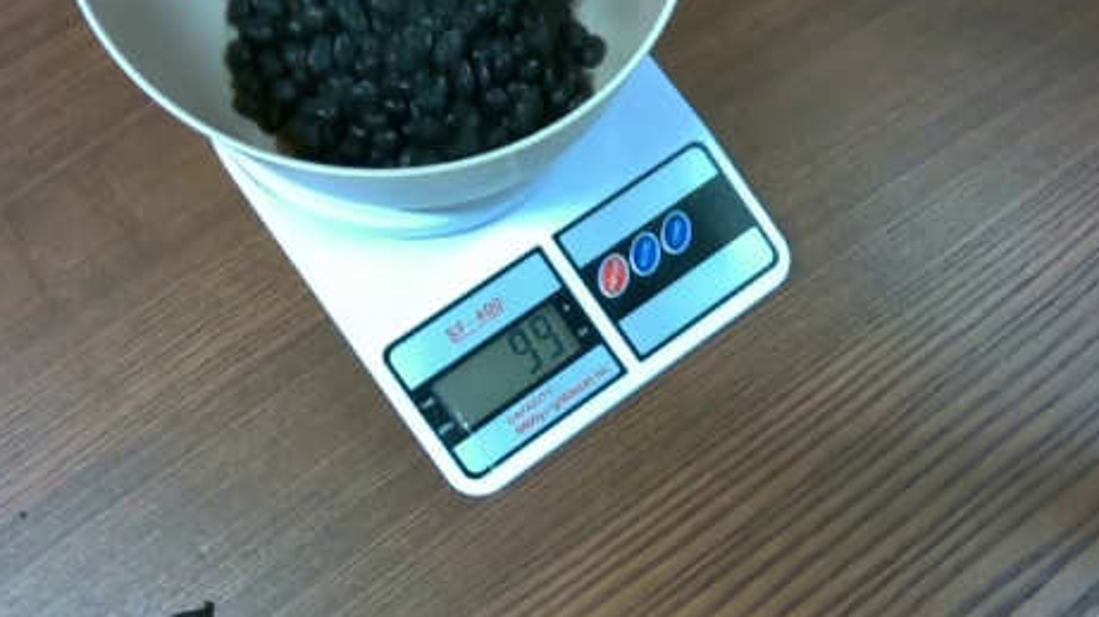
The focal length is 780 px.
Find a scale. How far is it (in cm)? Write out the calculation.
Location: (518, 303)
Endpoints: (343, 330), (678, 94)
Span in pixels = √((678 - 343)² + (330 - 94)²) = 410 px
Physical span ≈ 14.9 cm
Depth = focal length × physical span / span in pixels = 780 × 14.9 / 410 = 28.3 cm
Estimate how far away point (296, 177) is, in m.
0.201
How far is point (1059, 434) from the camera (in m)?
0.306
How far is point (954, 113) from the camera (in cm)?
32.4
